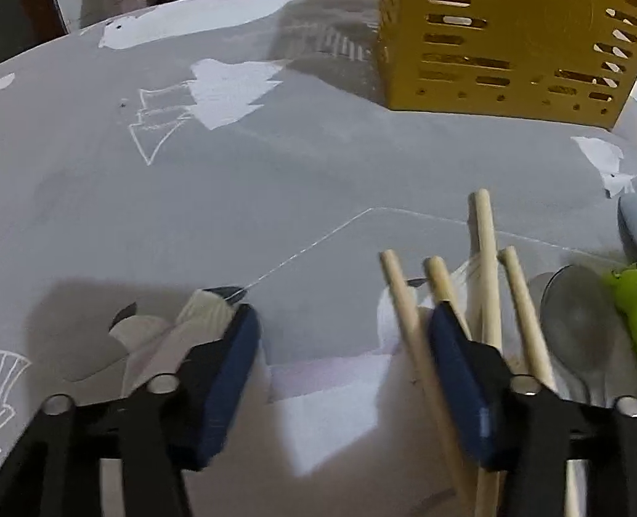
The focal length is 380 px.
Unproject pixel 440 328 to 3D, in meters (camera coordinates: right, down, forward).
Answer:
(0.035, 0.021, 0.107)

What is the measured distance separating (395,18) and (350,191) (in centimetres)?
8.4

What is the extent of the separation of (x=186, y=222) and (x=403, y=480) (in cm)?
12.3

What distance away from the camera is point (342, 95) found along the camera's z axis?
19.0 cm

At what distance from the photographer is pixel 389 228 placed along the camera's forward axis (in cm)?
14.4

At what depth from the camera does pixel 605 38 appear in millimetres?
128

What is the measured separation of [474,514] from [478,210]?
0.377ft

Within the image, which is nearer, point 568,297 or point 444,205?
point 568,297

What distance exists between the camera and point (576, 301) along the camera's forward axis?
0.365ft

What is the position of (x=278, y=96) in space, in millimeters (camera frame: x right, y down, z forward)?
(-22, -86, 189)

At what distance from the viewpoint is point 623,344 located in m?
0.110

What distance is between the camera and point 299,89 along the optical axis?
0.631ft

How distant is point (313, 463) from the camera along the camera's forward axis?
102 mm

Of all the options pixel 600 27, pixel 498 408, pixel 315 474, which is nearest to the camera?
pixel 498 408

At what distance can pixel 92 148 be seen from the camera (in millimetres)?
175

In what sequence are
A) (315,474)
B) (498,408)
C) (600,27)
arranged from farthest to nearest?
(600,27), (315,474), (498,408)

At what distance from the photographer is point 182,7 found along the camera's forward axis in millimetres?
266

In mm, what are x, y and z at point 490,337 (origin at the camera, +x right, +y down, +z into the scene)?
(57, 28, 116)

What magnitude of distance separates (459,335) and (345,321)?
0.041 m

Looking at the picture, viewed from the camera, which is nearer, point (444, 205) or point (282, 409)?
point (282, 409)

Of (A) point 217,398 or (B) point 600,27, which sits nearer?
(A) point 217,398

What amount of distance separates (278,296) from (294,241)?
23 millimetres

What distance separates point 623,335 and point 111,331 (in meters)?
0.195
